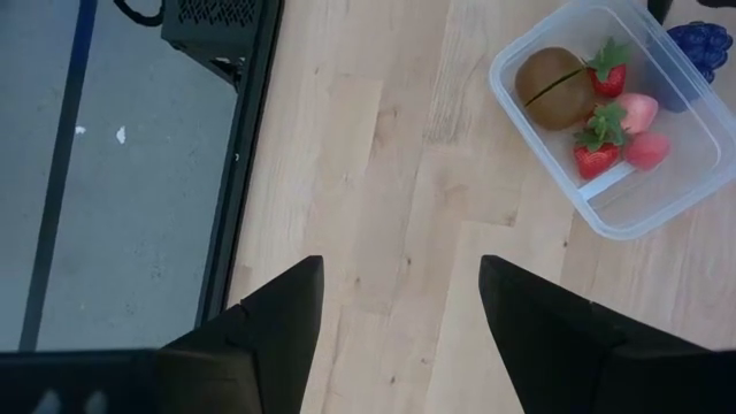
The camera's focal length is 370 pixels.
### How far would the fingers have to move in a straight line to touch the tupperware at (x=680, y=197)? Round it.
27 centimeters.

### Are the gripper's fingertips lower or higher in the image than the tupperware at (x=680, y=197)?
Lower.

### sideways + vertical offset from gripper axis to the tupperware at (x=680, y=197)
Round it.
Right: 21 centimeters / down: 3 centimeters.

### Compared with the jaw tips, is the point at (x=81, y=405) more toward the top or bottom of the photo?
Bottom.

